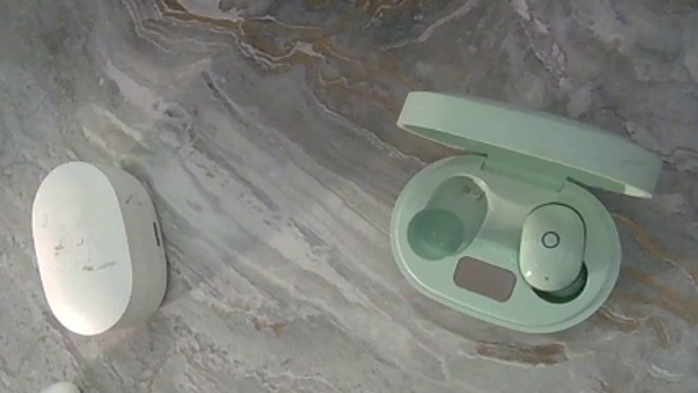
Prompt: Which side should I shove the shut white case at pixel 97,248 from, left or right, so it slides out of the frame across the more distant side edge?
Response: left

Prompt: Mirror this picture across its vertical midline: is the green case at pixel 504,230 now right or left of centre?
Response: left

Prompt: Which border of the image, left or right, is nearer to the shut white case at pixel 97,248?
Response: left

